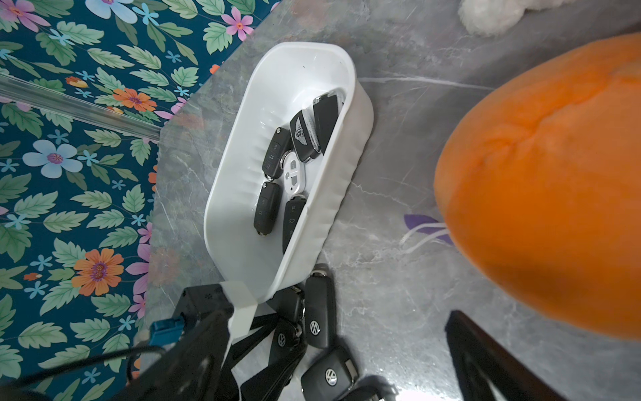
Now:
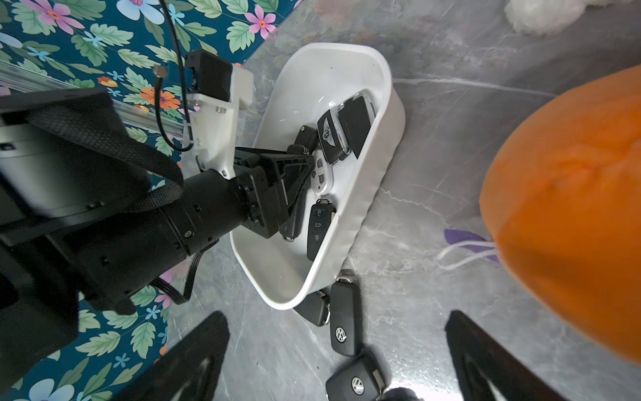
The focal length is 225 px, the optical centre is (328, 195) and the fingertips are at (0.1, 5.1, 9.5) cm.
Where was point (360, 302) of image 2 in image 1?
[334, 295]
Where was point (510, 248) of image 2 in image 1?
[455, 224]
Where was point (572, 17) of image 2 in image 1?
[513, 20]
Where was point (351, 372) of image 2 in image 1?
[324, 364]
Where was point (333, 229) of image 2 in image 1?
[303, 220]
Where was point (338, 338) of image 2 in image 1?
[312, 331]
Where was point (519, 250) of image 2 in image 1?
[462, 225]
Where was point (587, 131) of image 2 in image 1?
[509, 112]
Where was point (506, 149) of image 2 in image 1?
[453, 135]
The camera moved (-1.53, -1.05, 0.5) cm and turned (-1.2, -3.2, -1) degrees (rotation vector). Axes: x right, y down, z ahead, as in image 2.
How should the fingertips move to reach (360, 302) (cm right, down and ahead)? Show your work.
In image 1: (334, 295)
Lens distortion: small
With the camera's turn undone = (334, 295) rotated by (1.2, 3.2, 1) degrees = (345, 290)
Disparity in x = 345 − 360 = -15 px
Pixels from centre = 345 − 328 = 17 px
Depth = (focal length × move right − pixels from centre × move ahead) / disparity = (225 × (-1.53) − 17 × 0.5) / (-15) = (-344.25 − 8.5) / (-15) = -352.75 / (-15) = 23.5 cm
Right of the camera ≈ 3.3 cm
Down from the camera ≈ 10.4 cm
From the fingertips = (right, down, depth) − fingertips = (3.3, 10.4, 23.5) − (0.1, 5.1, 9.5) = (3.2, 5.3, 14.0) cm
Between the fingers? no
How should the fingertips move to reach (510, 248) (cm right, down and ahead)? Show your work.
In image 1: (455, 224)
Lens distortion: small
With the camera's turn undone = (455, 224) rotated by (1.2, 3.2, 1) degrees = (471, 223)
Disparity in x = 471 − 510 = -39 px
Pixels from centre = 471 − 328 = 143 px
Depth = (focal length × move right − pixels from centre × move ahead) / disparity = (225 × (-1.53) − 143 × 0.5) / (-39) = (-344.25 − 71.5) / (-39) = -415.75 / (-39) = 10.7 cm
Right of the camera ≈ 8.7 cm
Down from the camera ≈ 2.3 cm
From the fingertips = (right, down, depth) − fingertips = (8.7, 2.3, 10.7) − (0.1, 5.1, 9.5) = (8.6, -2.8, 1.2) cm
Between the fingers? no
